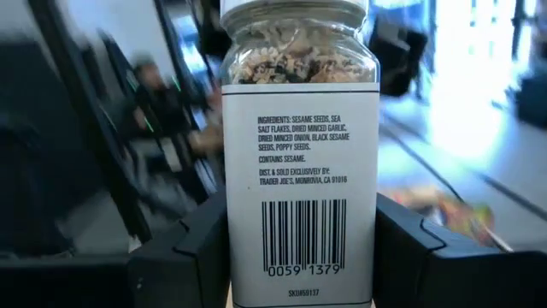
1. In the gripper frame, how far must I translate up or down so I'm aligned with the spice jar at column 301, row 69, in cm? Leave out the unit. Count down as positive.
-5.0
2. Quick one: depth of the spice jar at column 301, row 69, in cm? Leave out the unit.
7.2
